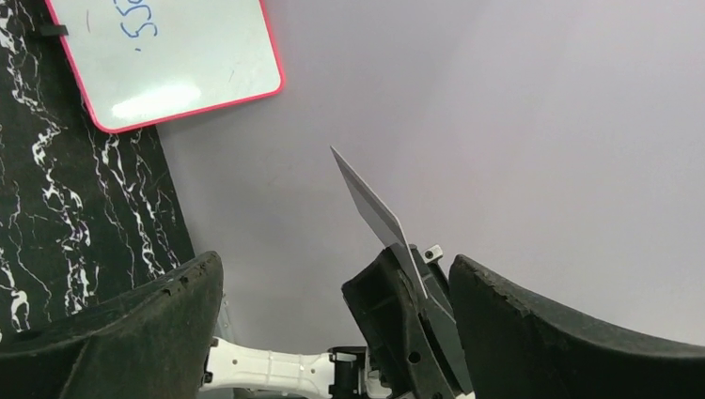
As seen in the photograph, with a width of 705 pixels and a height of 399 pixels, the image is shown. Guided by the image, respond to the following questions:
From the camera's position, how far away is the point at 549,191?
2.160 feet

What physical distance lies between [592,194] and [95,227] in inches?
29.76

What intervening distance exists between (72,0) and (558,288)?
2.838 feet

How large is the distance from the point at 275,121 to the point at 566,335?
69.6 cm

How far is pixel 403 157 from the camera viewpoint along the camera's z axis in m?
0.694

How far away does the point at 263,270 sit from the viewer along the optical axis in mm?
812

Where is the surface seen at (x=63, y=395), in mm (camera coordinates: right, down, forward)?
(-44, 30, 60)

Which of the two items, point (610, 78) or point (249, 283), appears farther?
point (249, 283)

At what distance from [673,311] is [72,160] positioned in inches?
37.81

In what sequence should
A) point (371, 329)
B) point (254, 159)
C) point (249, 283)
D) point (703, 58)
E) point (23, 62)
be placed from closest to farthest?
point (371, 329)
point (23, 62)
point (703, 58)
point (254, 159)
point (249, 283)

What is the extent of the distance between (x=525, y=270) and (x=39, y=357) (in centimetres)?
74.1

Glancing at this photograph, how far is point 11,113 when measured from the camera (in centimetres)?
48.1

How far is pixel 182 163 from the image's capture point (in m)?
0.783

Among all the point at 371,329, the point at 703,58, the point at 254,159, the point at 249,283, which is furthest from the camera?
the point at 249,283

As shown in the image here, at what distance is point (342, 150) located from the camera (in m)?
0.713

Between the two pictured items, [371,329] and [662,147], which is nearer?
[371,329]

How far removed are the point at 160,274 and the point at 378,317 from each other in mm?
546

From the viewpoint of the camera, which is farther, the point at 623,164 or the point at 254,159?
the point at 254,159

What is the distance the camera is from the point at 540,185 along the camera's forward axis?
0.659 m

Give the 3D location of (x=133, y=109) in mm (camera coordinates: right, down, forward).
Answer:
(-324, -134, 591)

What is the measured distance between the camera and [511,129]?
0.646m

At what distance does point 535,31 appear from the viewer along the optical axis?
23.81 inches

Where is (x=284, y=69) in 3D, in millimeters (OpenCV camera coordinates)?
(-118, -223, 699)
